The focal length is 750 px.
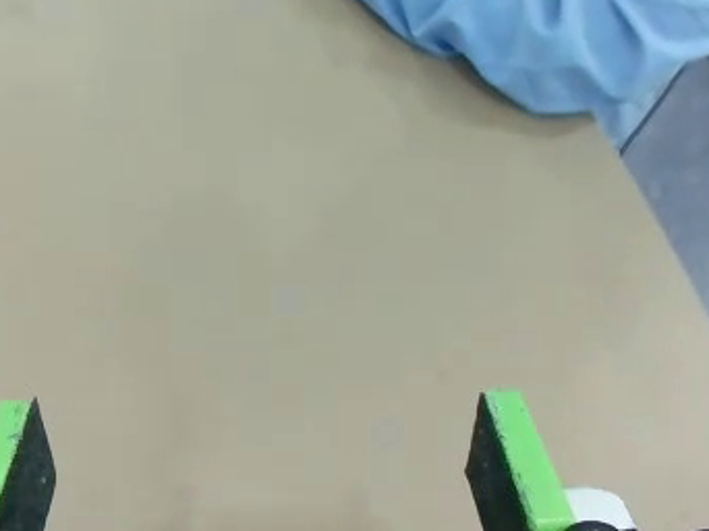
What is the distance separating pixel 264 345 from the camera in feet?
1.57

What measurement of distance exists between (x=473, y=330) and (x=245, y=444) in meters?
0.17

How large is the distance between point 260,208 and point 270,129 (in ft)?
0.21

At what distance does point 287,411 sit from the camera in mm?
466

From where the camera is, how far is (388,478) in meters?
0.46

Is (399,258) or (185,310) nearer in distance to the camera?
(185,310)

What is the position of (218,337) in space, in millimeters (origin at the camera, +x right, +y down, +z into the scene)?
(-86, 46, 477)

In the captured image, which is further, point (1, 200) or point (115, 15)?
point (115, 15)

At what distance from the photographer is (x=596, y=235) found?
1.789 feet

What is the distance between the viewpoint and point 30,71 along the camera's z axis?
1.737ft

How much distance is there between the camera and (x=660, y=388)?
1.662 ft

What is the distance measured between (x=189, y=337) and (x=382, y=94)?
0.772 feet

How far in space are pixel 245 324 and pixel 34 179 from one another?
185 mm

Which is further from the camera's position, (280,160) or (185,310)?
(280,160)

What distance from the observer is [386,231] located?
1.713 feet

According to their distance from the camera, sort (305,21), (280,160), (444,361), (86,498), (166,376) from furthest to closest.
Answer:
(305,21) > (280,160) > (444,361) > (166,376) > (86,498)

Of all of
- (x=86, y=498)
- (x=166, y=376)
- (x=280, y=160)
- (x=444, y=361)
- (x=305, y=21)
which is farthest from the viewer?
(x=305, y=21)

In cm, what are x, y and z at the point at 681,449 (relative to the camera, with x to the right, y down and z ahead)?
(23.3, 13.2, 49.3)

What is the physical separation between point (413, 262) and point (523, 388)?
4.49 inches

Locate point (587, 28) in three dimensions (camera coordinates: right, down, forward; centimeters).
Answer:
(17.1, -16.7, 50.8)

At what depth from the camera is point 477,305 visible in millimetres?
510

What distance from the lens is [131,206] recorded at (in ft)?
1.64

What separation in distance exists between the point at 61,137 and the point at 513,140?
0.34 m
